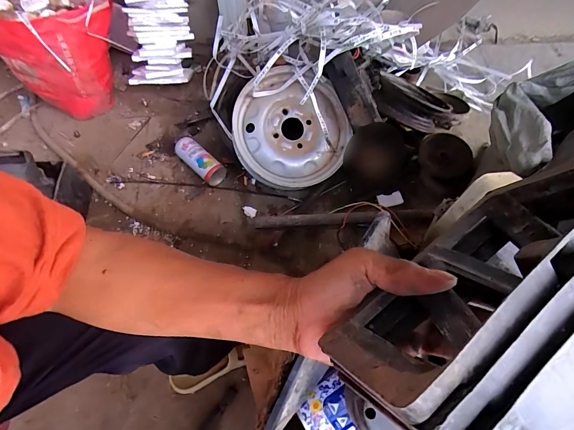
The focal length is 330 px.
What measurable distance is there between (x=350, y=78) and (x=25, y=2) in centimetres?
85.4

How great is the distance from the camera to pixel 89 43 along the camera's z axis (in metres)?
0.891

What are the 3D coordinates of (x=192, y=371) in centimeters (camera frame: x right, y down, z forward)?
(-17.9, 29.7, 62.5)

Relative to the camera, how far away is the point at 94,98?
982 millimetres

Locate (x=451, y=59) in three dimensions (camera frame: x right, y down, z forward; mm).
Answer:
(532, -503, 1067)

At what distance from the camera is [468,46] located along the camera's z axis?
116.0cm

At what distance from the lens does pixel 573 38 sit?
1.216 metres

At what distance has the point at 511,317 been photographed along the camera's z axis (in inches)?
4.68

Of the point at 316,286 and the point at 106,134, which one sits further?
the point at 106,134

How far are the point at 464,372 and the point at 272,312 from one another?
14.8 cm

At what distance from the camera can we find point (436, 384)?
0.356 feet

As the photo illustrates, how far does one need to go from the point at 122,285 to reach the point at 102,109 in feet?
3.061

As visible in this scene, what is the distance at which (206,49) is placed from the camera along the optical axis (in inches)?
41.91

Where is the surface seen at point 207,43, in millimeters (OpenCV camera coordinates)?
(-249, -539, 1038)

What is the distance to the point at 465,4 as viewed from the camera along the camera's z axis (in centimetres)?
89.9

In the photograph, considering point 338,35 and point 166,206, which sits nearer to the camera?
point 338,35

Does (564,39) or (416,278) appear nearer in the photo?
(416,278)

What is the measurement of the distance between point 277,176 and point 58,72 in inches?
25.82

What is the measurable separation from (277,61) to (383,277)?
2.363ft

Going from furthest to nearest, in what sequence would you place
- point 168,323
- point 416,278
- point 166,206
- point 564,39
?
point 564,39
point 166,206
point 168,323
point 416,278

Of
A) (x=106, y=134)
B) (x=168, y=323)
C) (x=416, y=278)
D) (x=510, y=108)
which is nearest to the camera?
(x=416, y=278)

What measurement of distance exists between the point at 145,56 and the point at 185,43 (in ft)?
0.438

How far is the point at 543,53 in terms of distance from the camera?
1152 millimetres
